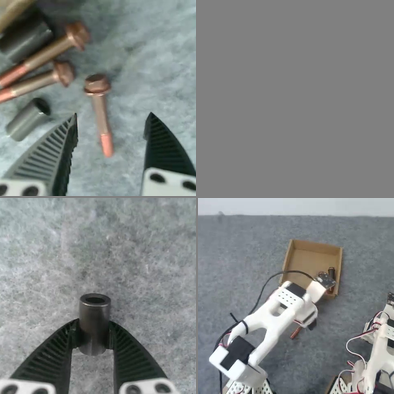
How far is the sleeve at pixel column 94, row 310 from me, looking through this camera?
0.103 m
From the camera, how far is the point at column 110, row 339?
0.113 m
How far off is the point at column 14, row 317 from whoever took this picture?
0.132 m
